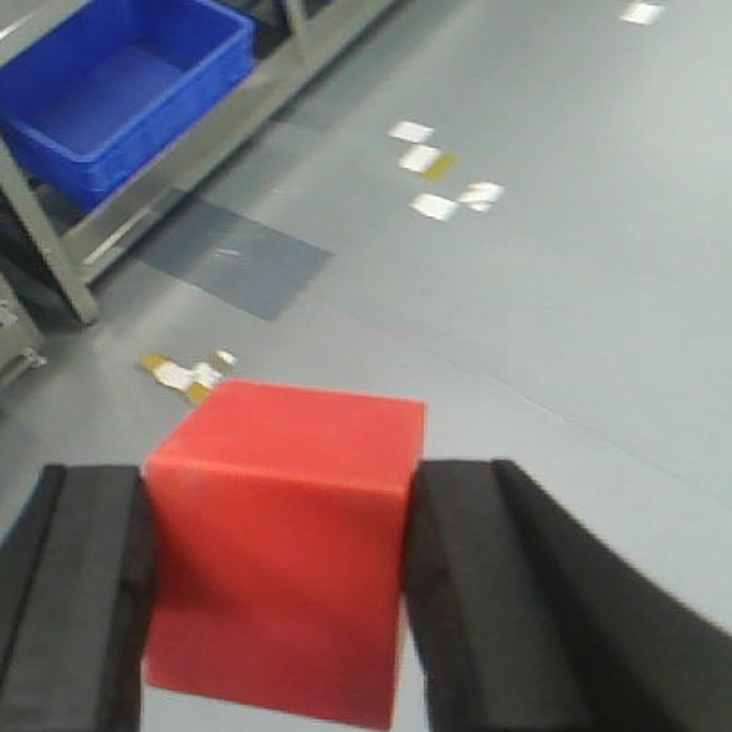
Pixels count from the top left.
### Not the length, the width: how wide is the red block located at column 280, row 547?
Probably around 3.0 centimetres.

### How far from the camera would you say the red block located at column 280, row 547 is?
It's roughly 10.8 centimetres from the lens.

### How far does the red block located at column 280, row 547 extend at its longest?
I'd guess 4.5 centimetres.

